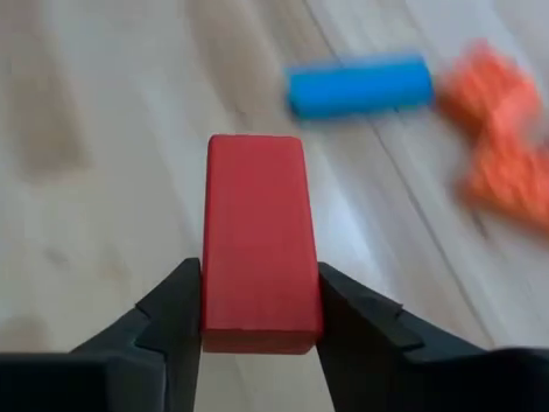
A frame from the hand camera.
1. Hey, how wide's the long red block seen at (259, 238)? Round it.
3 cm.
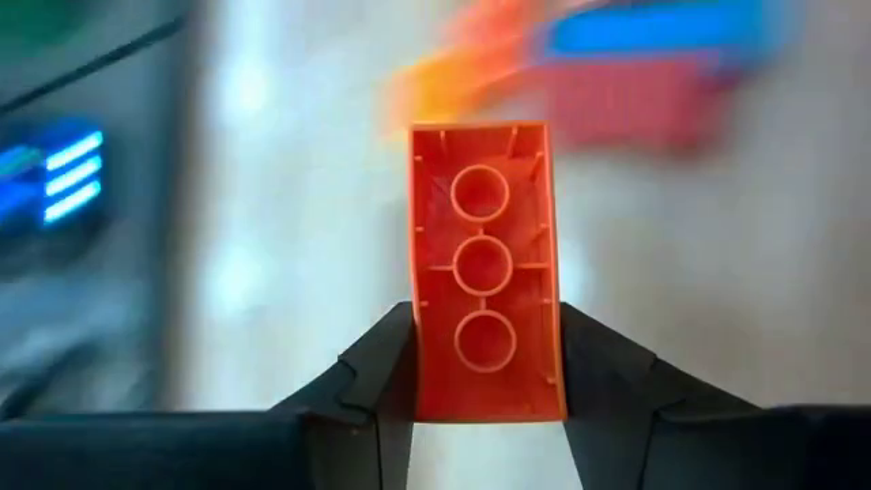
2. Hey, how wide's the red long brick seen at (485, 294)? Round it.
3 cm.
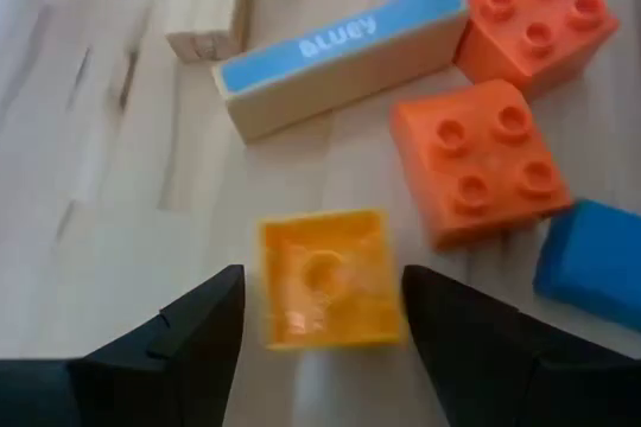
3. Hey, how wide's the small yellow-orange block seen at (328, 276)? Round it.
3 cm.
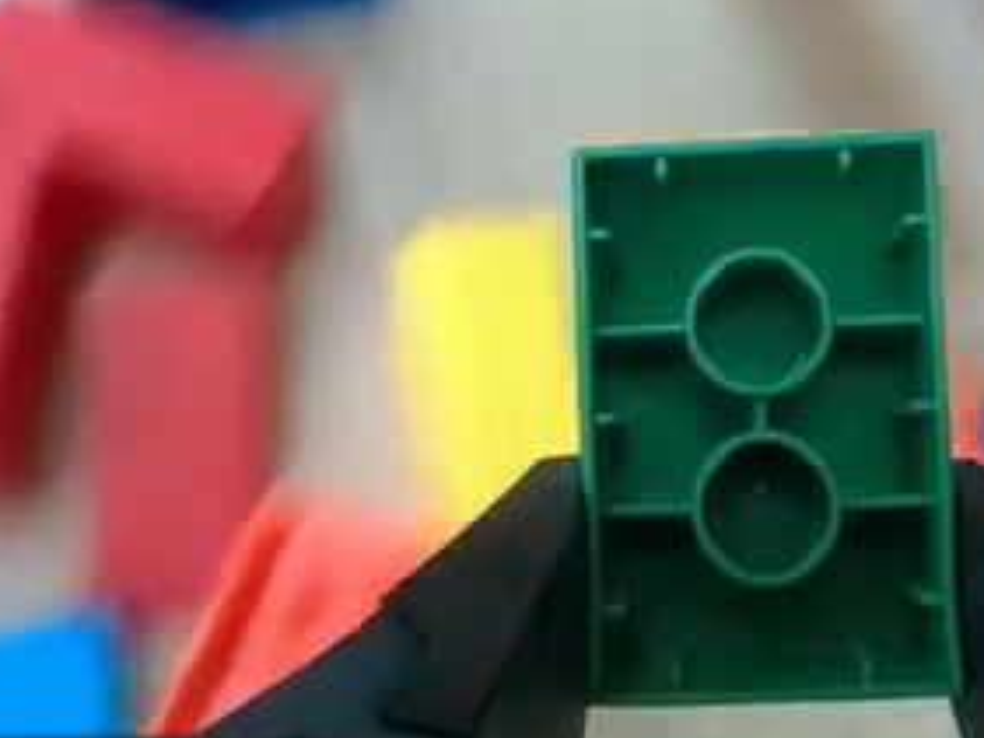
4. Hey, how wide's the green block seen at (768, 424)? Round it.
3 cm.
